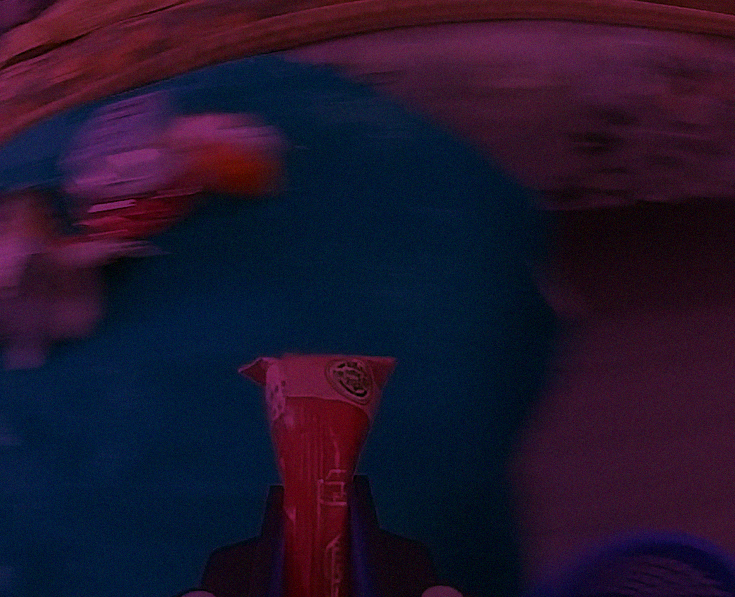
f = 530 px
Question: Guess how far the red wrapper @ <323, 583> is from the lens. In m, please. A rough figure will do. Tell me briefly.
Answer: It's about 0.10 m away.

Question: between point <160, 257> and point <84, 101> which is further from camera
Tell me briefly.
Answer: My answer is point <84, 101>.

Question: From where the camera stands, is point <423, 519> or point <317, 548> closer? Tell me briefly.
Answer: Pretty sure it's point <317, 548>.

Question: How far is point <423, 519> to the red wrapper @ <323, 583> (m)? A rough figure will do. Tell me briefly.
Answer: Around 0.11 m.

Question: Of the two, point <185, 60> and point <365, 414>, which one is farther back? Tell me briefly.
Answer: Point <185, 60> is further.

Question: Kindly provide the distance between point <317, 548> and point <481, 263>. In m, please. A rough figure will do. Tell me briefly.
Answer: 0.20 m

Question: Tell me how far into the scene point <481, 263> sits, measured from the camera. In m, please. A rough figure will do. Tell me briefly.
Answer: Estimated at 0.28 m.

